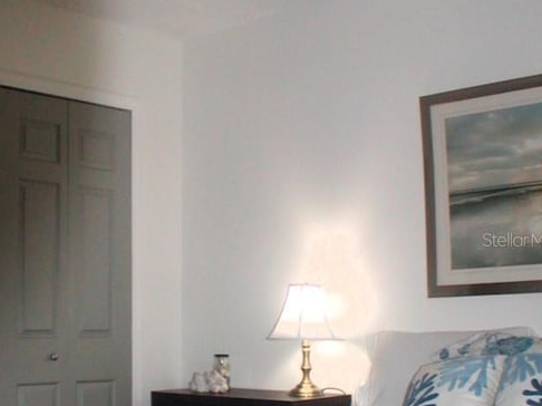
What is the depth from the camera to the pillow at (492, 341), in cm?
350.2
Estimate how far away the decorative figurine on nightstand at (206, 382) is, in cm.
450.4
